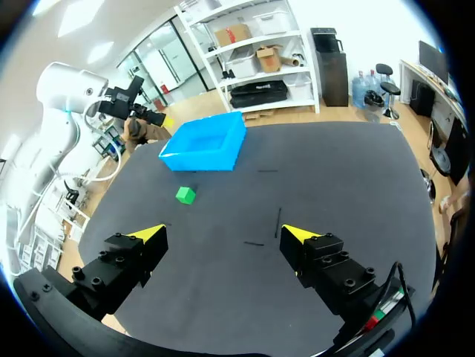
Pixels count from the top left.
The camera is 26.6 cm above the table.
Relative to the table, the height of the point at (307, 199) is 0.0 cm.
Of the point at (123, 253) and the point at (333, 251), the point at (333, 251) is lower.
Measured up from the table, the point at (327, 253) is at 17.6 cm.
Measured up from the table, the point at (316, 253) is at 18.1 cm.
